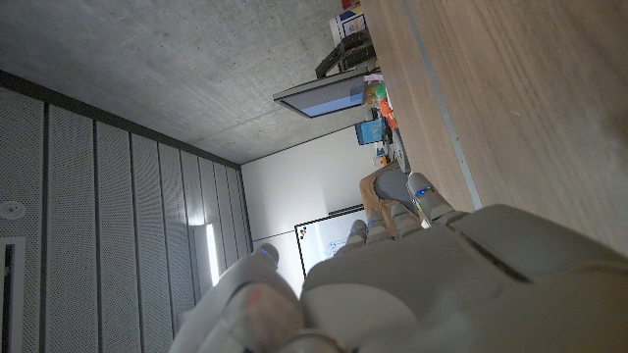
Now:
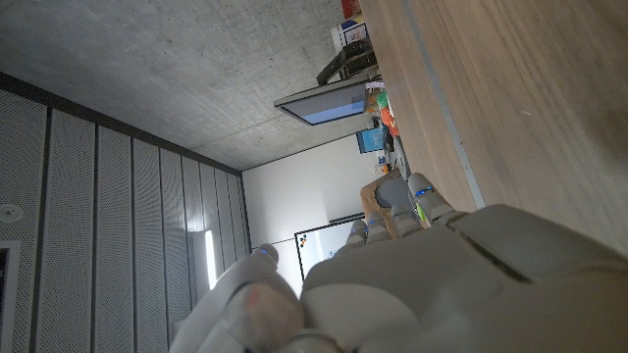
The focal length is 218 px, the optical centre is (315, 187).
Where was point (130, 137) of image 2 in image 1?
[129, 132]
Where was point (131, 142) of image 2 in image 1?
[130, 137]
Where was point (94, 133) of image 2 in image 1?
[92, 129]
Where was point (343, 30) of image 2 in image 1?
[342, 22]
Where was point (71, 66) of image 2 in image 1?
[66, 61]
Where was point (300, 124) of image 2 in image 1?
[299, 116]
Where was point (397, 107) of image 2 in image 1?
[396, 101]
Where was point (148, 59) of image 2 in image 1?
[145, 53]
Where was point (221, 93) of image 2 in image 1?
[219, 87]
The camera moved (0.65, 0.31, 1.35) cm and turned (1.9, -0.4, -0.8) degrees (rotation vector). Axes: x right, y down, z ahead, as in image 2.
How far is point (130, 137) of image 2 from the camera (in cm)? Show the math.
Match in image 1: (129, 132)
Lens distortion: small
With the camera's turn undone = (129, 132) rotated by (-1.9, 0.4, 0.8) degrees = (134, 137)
Shift in x = 134 - 130 = 4 px, too small to triangulate
Depth ≈ 150.4 cm
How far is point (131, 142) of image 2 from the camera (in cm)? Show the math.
Match in image 1: (130, 137)
Lens distortion: small
With the camera's turn undone = (130, 137) rotated by (-1.9, 0.4, 0.8) degrees = (135, 142)
Shift in x = 135 - 131 = 4 px, too small to triangulate
Depth ≈ 150.2 cm
